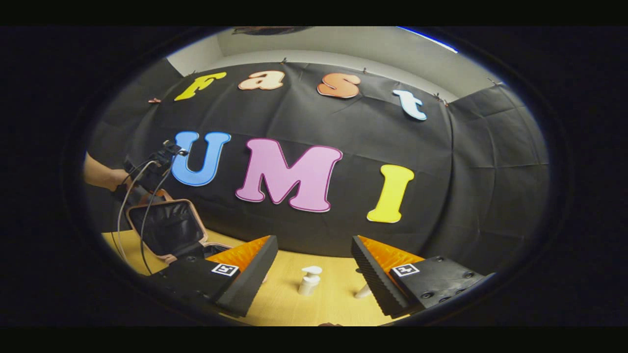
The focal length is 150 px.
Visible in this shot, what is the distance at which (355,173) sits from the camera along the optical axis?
562mm

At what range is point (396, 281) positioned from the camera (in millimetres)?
57

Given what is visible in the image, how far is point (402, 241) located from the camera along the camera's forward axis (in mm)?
598

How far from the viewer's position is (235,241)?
57.1 cm

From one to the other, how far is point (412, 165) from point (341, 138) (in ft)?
1.187

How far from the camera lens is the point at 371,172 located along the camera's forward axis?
56.3cm

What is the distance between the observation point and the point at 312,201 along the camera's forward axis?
0.559m

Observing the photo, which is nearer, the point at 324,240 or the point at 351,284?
the point at 351,284

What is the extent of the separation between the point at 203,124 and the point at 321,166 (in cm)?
56.2

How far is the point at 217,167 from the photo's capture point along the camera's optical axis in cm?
54.0

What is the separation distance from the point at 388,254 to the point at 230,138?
674mm

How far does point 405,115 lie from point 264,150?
70.2 centimetres

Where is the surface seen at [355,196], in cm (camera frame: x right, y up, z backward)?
(16.1, -3.8, -56.8)

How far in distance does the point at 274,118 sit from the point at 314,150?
23.7cm

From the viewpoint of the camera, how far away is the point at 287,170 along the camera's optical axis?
0.546 m

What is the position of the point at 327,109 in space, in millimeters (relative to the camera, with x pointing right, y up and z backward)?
(53, 378, -541)

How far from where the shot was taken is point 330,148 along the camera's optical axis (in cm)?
54.8

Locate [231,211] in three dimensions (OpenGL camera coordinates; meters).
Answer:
(-0.367, -0.114, -0.573)

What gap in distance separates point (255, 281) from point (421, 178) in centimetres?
75.3

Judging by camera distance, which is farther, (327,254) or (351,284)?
(327,254)
